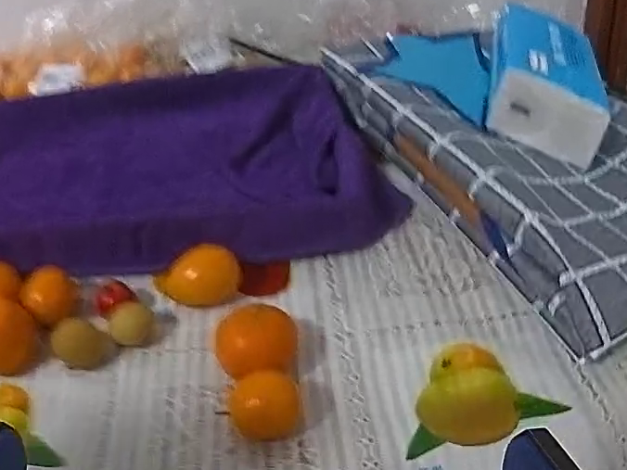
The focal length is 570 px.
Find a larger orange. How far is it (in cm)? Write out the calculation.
Position in the image: (254, 336)
Endpoints: (215, 346), (297, 333)
Span in the image = sqrt((297 - 215)**2 + (346 - 333)**2) = 83 px
Physical span ~ 4.0 cm
Depth = focal length * physical span / span in the image = 570 * 4.0 / 83 = 27.5 cm
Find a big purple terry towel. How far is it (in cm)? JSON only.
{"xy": [121, 177], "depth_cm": 41.9}
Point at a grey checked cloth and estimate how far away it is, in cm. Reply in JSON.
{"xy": [610, 244], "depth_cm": 29.4}
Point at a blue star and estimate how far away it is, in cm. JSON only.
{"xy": [450, 64], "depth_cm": 45.0}
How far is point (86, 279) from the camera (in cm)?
34.0
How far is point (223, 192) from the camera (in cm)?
38.9
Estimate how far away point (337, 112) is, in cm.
40.1
